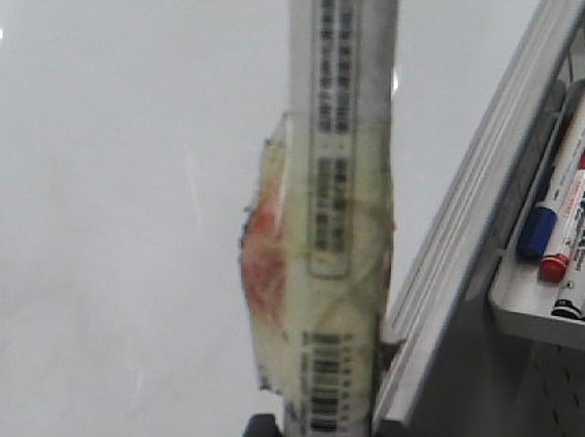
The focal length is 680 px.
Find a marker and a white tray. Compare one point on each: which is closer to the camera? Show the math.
Marker: pixel (336, 234), depth ≈ 8.5 cm
White tray: pixel (573, 331), depth ≈ 36.8 cm
Compare the depths: 8.5 < 36.8
Closer: marker
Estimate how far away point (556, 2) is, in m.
0.299
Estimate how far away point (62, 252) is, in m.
0.180
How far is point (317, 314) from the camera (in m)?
0.089
